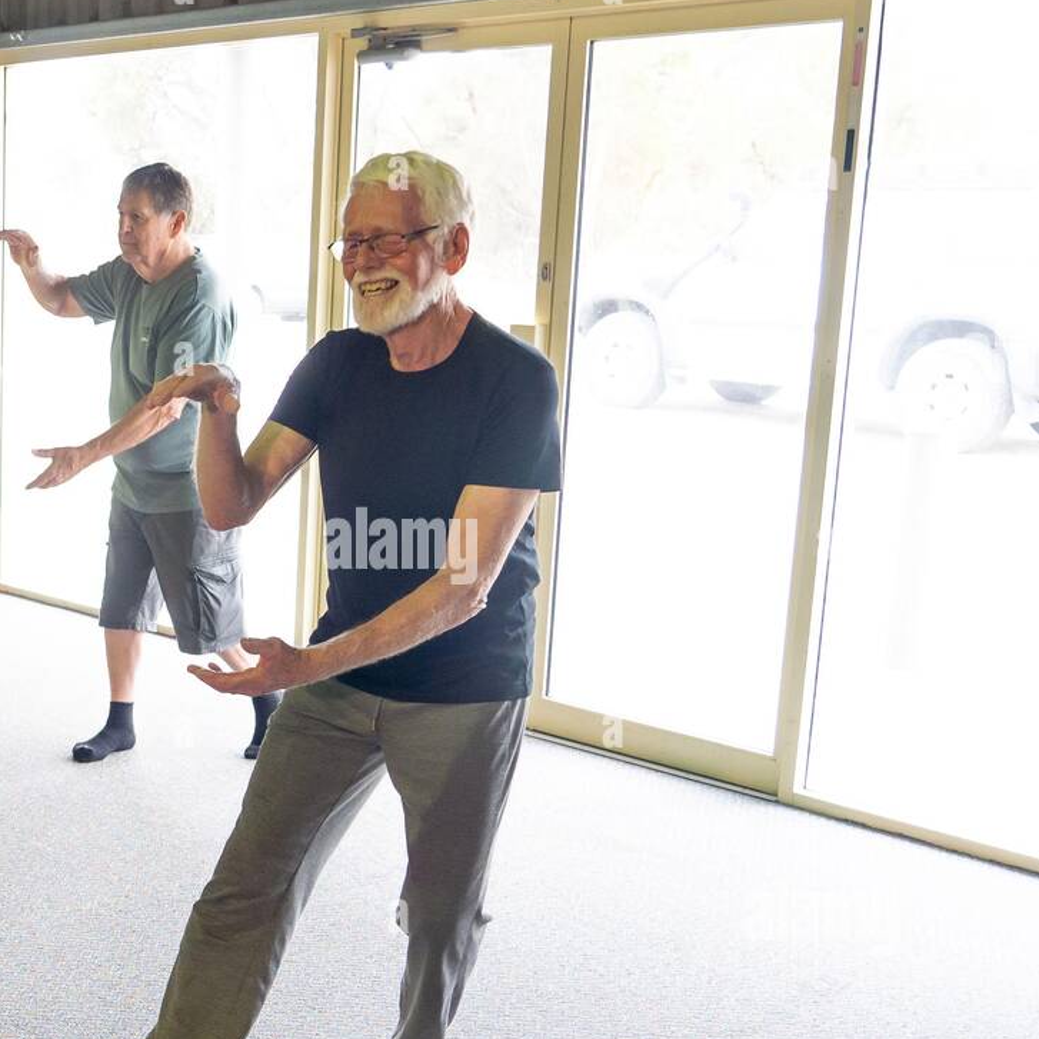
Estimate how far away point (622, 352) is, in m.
5.293
